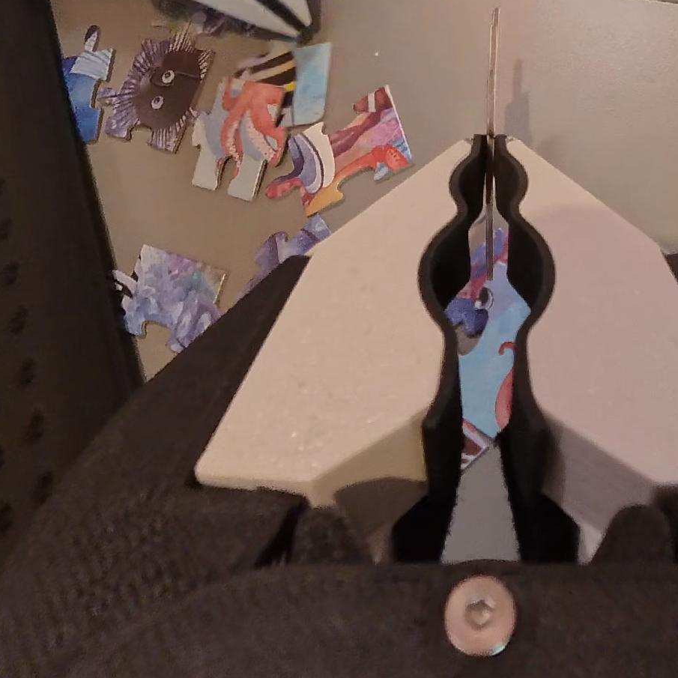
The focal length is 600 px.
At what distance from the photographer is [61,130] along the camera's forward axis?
298 mm

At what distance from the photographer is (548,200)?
9.9 cm

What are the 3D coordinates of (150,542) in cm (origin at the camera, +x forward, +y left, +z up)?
(7.0, 1.6, -1.8)

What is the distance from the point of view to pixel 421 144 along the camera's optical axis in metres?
0.204

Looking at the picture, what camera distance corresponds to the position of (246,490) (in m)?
0.072

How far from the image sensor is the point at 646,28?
0.158m

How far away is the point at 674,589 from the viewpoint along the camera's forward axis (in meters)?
0.052

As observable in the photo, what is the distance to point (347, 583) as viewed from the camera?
5.9 centimetres

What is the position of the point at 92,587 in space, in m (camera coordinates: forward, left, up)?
(0.068, 0.020, -0.020)

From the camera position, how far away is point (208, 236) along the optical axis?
0.837ft

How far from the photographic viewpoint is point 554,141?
176mm
